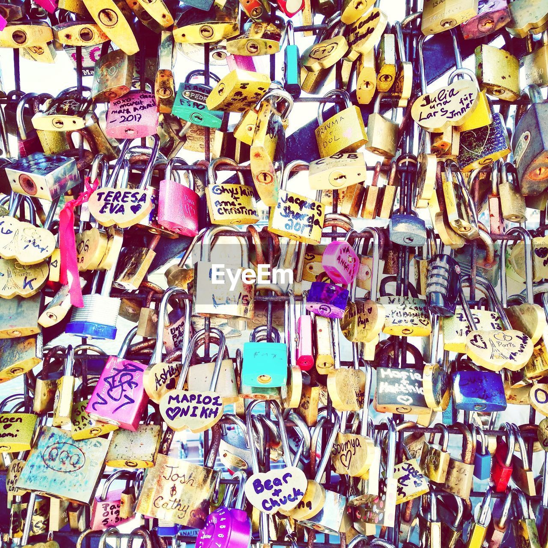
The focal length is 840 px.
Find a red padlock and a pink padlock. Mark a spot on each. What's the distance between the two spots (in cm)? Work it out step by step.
Red padlock: at (178, 203), depth: about 69.1 cm
Pink padlock: at (119, 391), depth: about 67.4 cm
Gap in the image plane: about 15.9 cm
Depth gap = 69.1 - 67.4 = 1.7 cm
Straight-line distance = sqrt(gap in the image plane^2 + depth gap^2) = sqrt(15.9^2 + 1.7^2) = 16.0 cm
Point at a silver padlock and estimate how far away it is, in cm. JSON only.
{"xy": [43, 175], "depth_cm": 68.0}
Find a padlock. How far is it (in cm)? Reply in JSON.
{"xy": [269, 144], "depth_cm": 65.6}
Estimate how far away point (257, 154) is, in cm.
63.7
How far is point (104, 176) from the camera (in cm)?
70.8
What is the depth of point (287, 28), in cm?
71.7
